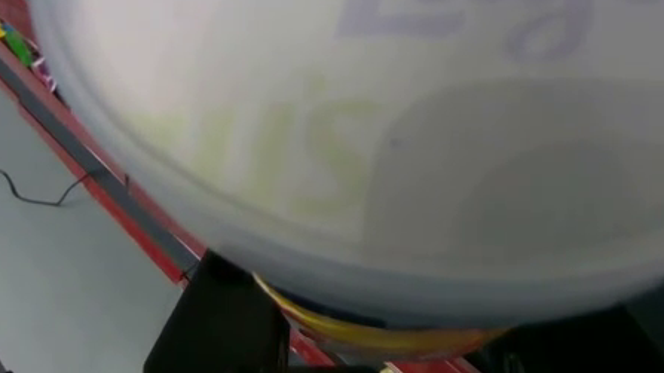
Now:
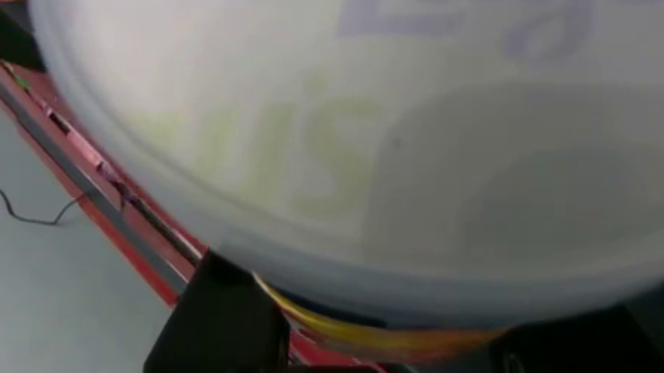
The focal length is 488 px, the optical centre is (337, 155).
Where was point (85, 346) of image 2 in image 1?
[91, 323]
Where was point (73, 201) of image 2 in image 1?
[77, 181]
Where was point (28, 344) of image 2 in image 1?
[35, 321]
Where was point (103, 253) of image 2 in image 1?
[107, 232]
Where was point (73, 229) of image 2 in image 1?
[77, 210]
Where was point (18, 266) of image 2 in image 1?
[23, 246]
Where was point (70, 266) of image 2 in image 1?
[75, 245]
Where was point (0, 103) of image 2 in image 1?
[2, 85]
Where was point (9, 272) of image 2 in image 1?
[15, 252]
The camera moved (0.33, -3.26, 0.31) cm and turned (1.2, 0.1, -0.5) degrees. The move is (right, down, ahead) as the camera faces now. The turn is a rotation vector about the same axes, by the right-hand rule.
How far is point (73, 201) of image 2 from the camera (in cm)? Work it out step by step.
Match in image 1: (77, 181)
Lens distortion: small
Corrected for the turn = (77, 181) rotated by (-1.2, -0.1, 0.5) degrees = (75, 189)
Disparity in y = 189 - 201 = -12 px
Pixels from centre = 189 - 155 = 34 px
Depth = (focal length * move down - pixels from centre * move ahead) / disparity = (488 * (-3.26) - 34 * 0.31) / (-12) = (-1590.88 - 10.54) / (-12) = -1601.42 / (-12) = 133.5 cm
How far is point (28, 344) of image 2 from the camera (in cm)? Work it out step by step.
Match in image 1: (35, 321)
Lens distortion: small
Corrected for the turn = (35, 321) rotated by (-1.2, -0.1, 0.5) degrees = (30, 330)
Disparity in y = 330 - 344 = -14 px
Pixels from centre = 330 - 155 = 175 px
Depth = (focal length * move down - pixels from centre * move ahead) / disparity = (488 * (-3.26) - 175 * 0.31) / (-14) = (-1590.88 - 54.25) / (-14) = -1645.13 / (-14) = 117.5 cm
